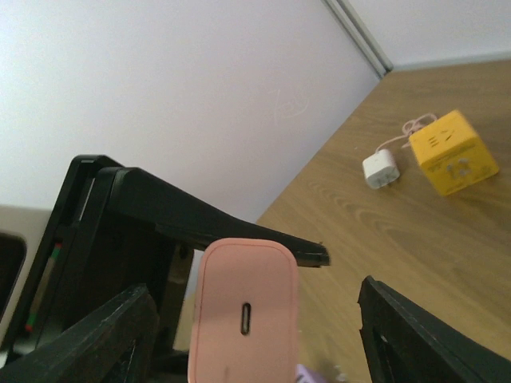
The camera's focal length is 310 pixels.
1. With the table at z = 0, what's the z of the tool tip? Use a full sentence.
The fingertips are 0.237 m off the table.
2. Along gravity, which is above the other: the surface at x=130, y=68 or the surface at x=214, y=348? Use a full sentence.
The one that's higher is the surface at x=130, y=68.
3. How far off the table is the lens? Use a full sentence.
The lens's height over the table is 0.294 m.
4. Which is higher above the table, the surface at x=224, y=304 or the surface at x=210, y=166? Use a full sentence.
Of the surface at x=224, y=304 and the surface at x=210, y=166, the surface at x=224, y=304 is higher.
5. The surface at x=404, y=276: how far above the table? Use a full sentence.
The surface at x=404, y=276 is 0.000 m above the table.
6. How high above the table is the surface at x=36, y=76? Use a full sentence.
Measured up from the table, the surface at x=36, y=76 is at 0.466 m.
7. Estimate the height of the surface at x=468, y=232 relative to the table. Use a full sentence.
Measured up from the table, the surface at x=468, y=232 is at 0.000 m.
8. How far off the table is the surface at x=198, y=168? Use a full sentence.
Measured up from the table, the surface at x=198, y=168 is at 0.153 m.
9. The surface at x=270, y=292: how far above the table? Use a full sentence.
Relative to the table, the height of the surface at x=270, y=292 is 0.243 m.
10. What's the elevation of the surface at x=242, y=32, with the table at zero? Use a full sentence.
Relative to the table, the height of the surface at x=242, y=32 is 0.264 m.
